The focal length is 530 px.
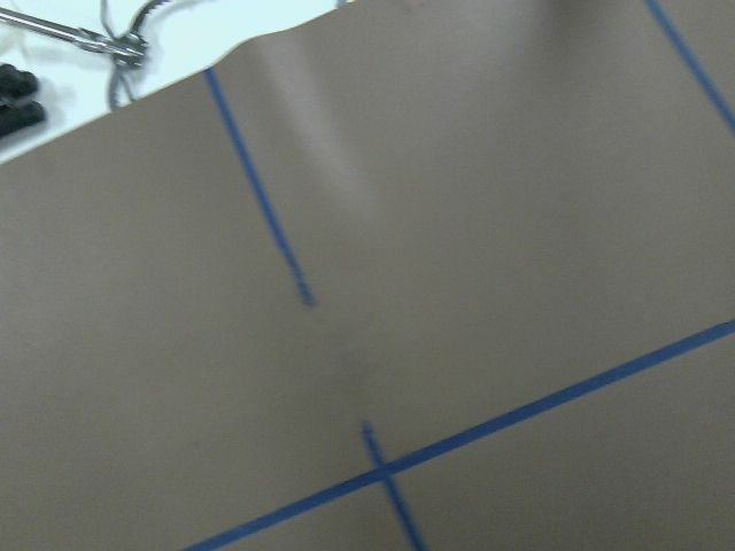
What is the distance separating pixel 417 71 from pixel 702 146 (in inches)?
9.86

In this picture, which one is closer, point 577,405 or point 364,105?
point 577,405

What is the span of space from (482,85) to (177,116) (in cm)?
29.3

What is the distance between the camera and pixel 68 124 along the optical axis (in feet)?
2.09

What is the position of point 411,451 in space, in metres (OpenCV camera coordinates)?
(0.036, 0.141, 0.436)

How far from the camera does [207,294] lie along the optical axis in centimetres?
48.7

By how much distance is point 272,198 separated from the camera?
493mm

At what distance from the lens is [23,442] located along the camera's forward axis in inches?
19.32

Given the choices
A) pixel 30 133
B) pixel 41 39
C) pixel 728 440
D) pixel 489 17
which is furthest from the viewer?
pixel 41 39

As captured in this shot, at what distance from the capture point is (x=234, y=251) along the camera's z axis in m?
0.49

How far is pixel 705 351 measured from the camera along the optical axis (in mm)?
414

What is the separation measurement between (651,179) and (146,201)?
0.45 m

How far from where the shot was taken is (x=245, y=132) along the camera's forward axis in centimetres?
50.8

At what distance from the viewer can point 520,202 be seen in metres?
0.46

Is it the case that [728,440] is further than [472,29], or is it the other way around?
[472,29]

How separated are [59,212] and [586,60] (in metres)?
0.52

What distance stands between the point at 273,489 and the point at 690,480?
0.33 m

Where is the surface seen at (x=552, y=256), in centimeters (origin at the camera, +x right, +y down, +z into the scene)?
(15.4, -1.8, 44.5)

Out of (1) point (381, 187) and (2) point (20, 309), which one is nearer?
(1) point (381, 187)

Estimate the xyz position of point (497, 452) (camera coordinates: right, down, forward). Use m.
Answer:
(0.103, 0.139, 0.426)

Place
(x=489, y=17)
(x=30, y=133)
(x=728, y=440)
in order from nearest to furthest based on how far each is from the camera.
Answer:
(x=728, y=440) → (x=489, y=17) → (x=30, y=133)

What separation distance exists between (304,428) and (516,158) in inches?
11.59

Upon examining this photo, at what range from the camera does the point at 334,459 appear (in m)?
0.45
